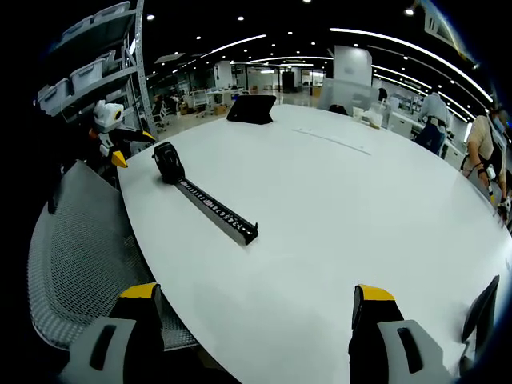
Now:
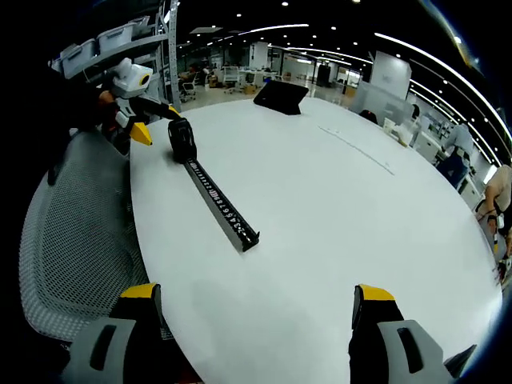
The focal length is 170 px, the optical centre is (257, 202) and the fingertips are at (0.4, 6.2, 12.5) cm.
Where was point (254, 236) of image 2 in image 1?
[253, 229]
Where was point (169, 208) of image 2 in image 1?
[168, 223]
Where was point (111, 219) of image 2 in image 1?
[112, 238]
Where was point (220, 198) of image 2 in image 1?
[215, 205]
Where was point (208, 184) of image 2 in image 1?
[201, 196]
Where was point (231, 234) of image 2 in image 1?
[231, 231]
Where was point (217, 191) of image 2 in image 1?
[210, 200]
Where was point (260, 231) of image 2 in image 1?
[257, 223]
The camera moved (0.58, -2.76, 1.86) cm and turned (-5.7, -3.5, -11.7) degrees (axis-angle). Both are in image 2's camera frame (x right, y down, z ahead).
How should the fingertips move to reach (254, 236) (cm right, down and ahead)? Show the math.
Same point in image 1: (253, 229)
Lens distortion: small
Without the rotation = (253, 229) rotated by (5.7, 3.5, 11.7) degrees = (260, 212)
Shift in y = 212 − 236 = -24 px
Pixels from centre = 212 − 202 = 10 px
Depth = (focal length × move down − pixels from centre × move ahead) / shift = (170 × (-2.76) − 10 × 1.86) / (-24) = (-469.2 − 18.6) / (-24) = -487.8 / (-24) = 20.3 cm
Right of the camera = (x − centre x) × depth / focal length = (254 − 257) × 20.3 / 170 = -0.4 cm
Down from the camera = (y − centre y) × depth / focal length = (236 − 202) × 20.3 / 170 = 4.1 cm
Offset = (right, down, depth) − fingertips = (-0.4, 4.1, 20.3) − (0.4, 6.2, 12.5) = (-0.8, -2.1, 7.8) cm
Would closing now pinch that exact spot? no
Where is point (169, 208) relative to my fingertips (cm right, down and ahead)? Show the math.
Same point in image 1: (168, 223)
Lens distortion: small
Without the rotation = (168, 223) rotated by (5.7, 3.5, 11.7) degrees = (180, 189)
Shift in y = 189 − 208 = -19 px
Pixels from centre = 189 − 202 = -13 px
Depth = (focal length × move down − pixels from centre × move ahead) / shift = (170 × (-2.76) − (-13) × 1.86) / (-19) = (-469.2 − (-24.18)) / (-19) = -445.02 / (-19) = 23.4 cm
Right of the camera ≈ -13.5 cm
Down from the camera ≈ 0.9 cm
Offset = (right, down, depth) − fingertips = (-13.5, 0.9, 23.4) − (0.4, 6.2, 12.5) = (-13.9, -5.3, 10.9) cm
Would closing now pinch that exact spot? no
